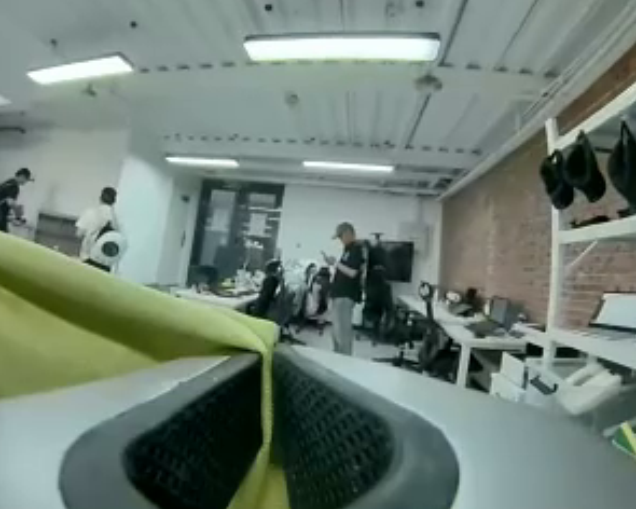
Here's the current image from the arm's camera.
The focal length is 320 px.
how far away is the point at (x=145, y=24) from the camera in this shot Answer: Around 1913 mm.
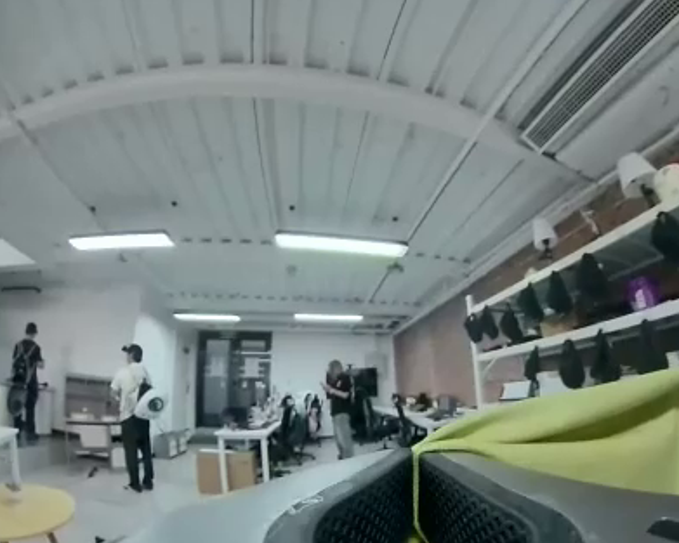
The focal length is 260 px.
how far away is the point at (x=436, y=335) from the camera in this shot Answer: Around 3995 mm.
